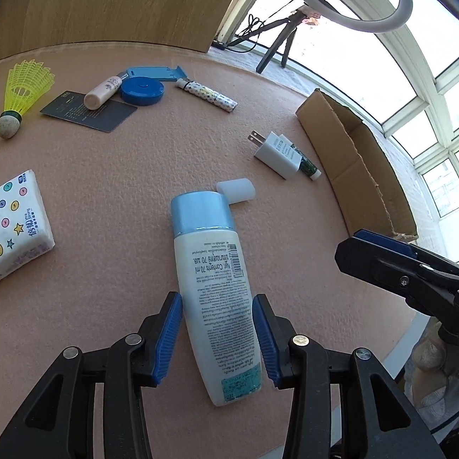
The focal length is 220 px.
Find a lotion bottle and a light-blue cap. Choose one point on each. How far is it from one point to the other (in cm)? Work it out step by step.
Lotion bottle: at (209, 257), depth: about 13.0 cm
Light-blue cap: at (195, 211), depth: about 13.8 cm
Offset in the image plane: about 3.0 cm
Depth offset = 13.8 - 13.0 = 0.8 cm
Total distance = sqrt(offset in the image plane^2 + depth offset^2) = sqrt(3.0^2 + 0.8^2) = 3.1 cm
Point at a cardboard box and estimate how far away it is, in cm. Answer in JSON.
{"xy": [371, 200], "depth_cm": 20.7}
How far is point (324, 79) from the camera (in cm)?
52.9
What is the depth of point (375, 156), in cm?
32.3
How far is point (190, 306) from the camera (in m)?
0.124
